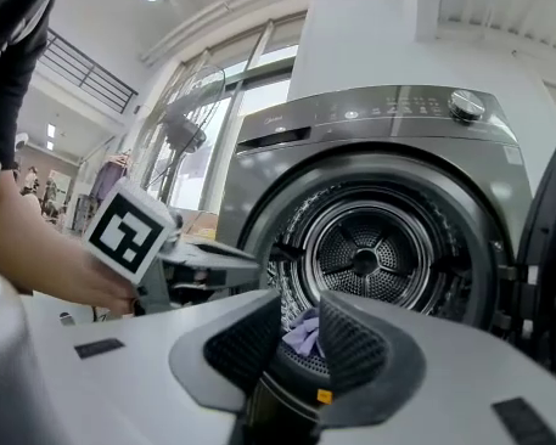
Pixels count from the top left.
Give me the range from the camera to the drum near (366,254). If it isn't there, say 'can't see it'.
Approximately 67.2cm
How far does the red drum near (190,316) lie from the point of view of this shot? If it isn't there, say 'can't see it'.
can't see it
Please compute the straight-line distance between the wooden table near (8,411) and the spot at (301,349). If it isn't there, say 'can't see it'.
can't see it
